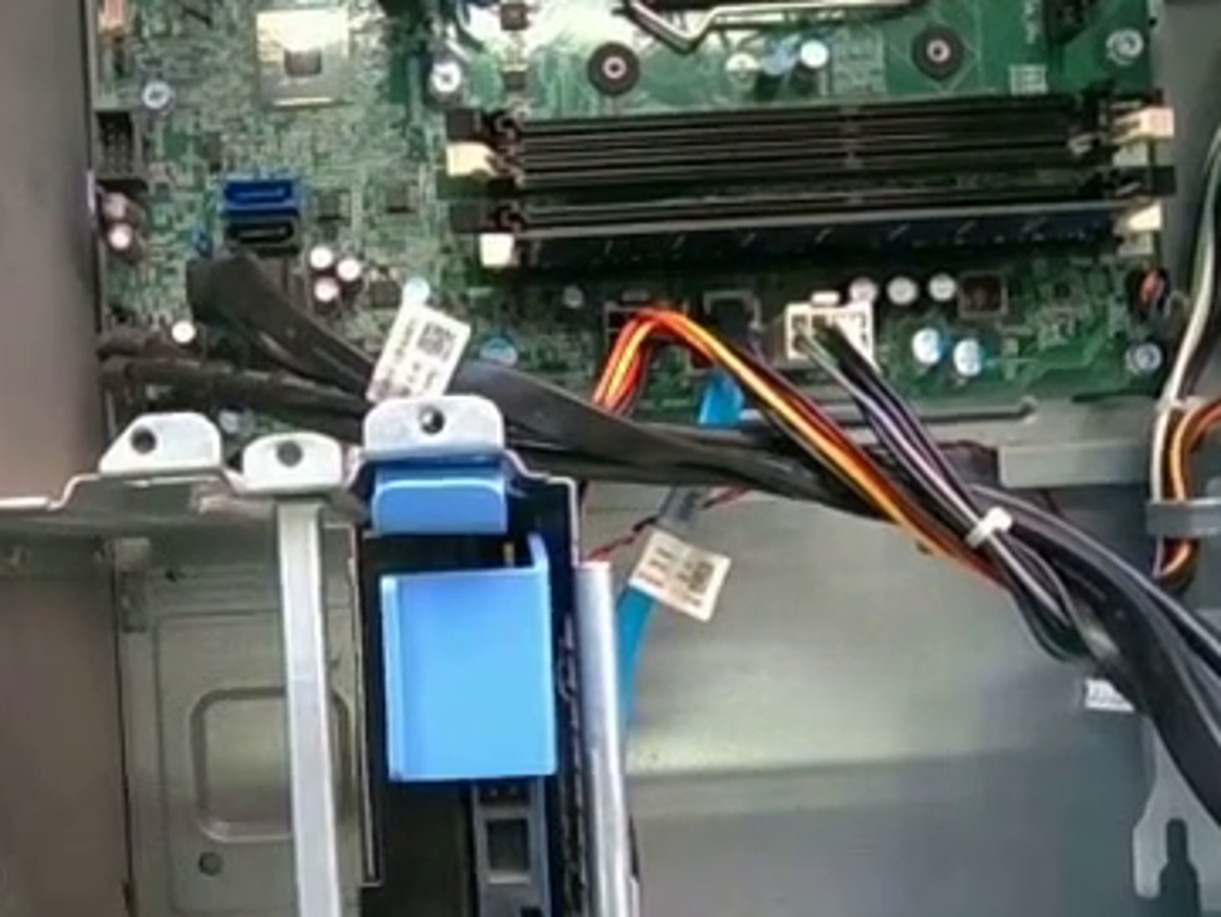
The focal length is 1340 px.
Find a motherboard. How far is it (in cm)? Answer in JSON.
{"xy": [532, 42], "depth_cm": 30.6}
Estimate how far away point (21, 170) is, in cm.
24.9
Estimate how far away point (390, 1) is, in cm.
28.6
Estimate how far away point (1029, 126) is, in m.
0.300
